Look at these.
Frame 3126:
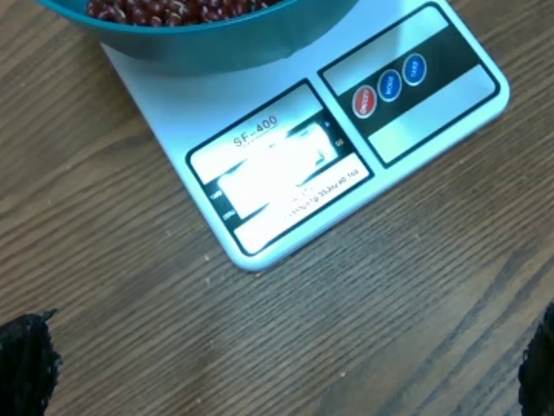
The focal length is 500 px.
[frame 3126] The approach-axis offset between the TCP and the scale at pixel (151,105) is 0.158 m.
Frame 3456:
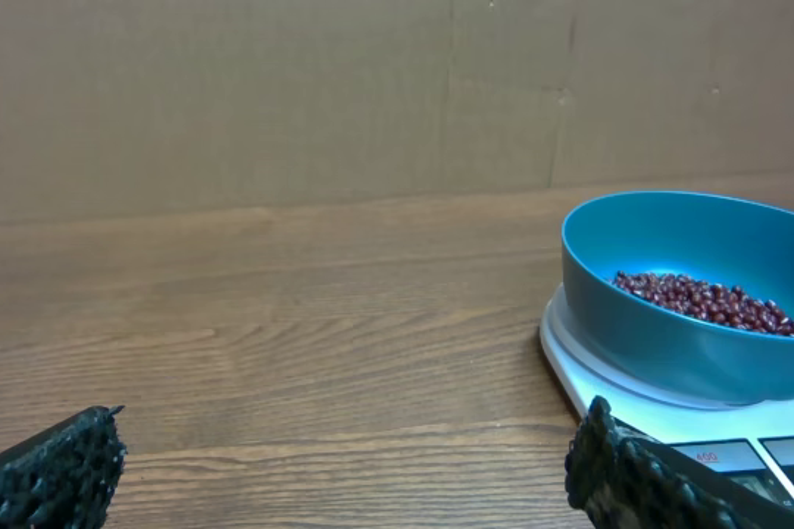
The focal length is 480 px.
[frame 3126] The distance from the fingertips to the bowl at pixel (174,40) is 0.105 m.
